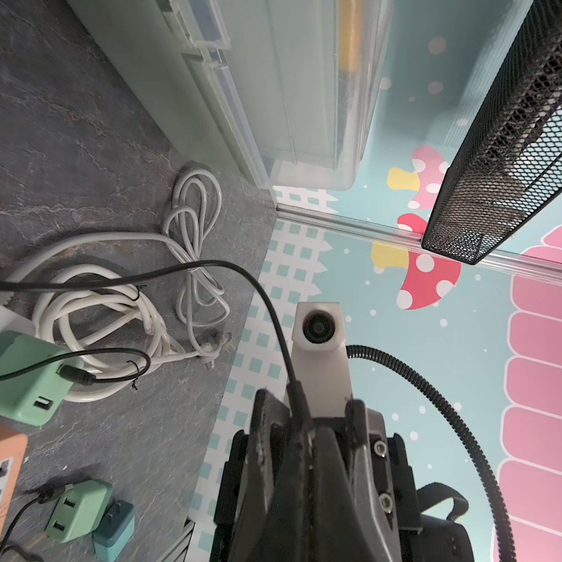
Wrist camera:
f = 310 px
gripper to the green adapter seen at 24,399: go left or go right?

left

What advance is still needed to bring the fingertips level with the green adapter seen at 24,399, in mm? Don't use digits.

sixty-four millimetres

